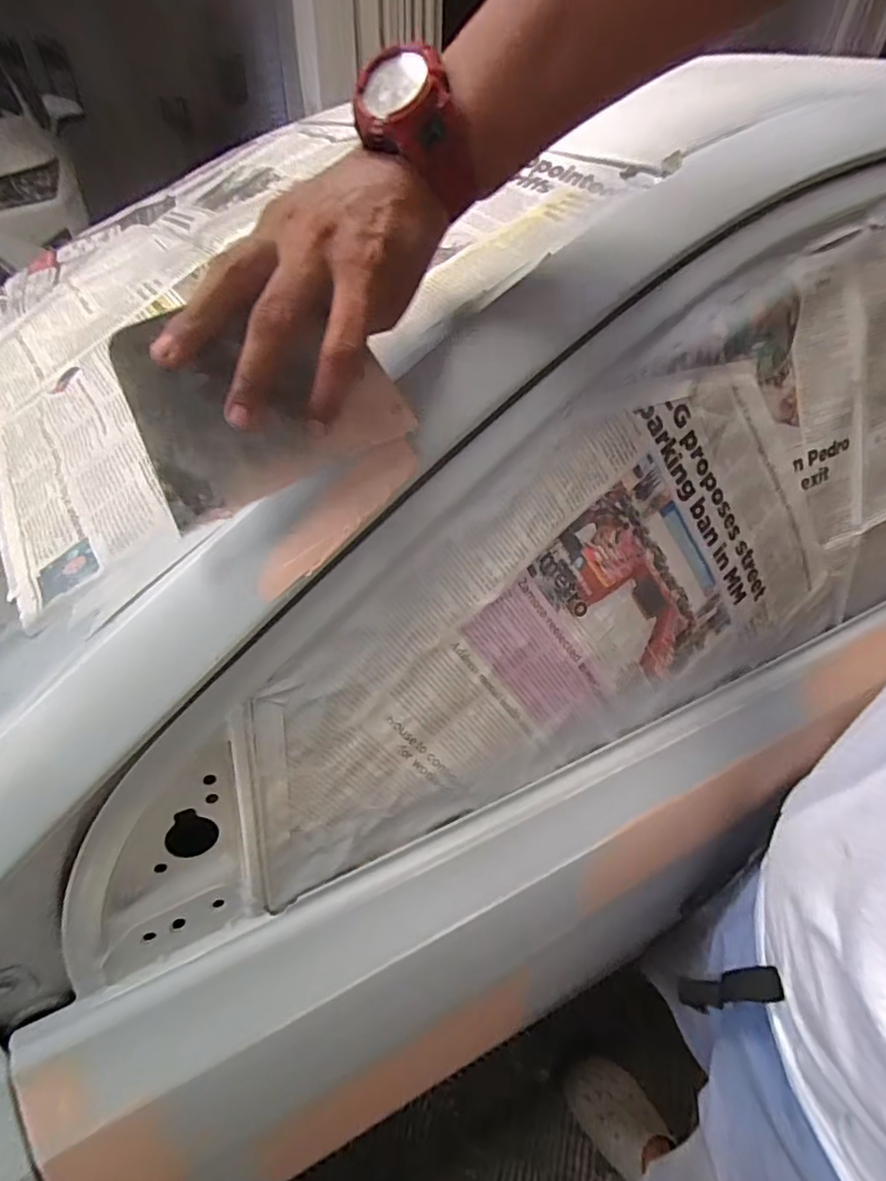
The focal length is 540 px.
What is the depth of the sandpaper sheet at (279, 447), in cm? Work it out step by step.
Endpoints: (146, 455), (376, 360)
Real span ≈ 13.2 cm
Span in pixels = √((376 - 146)² + (455 - 360)²) = 249 px
Depth = focal length × real span / span in pixels = 540 × 13.2 / 249 = 28.6 cm
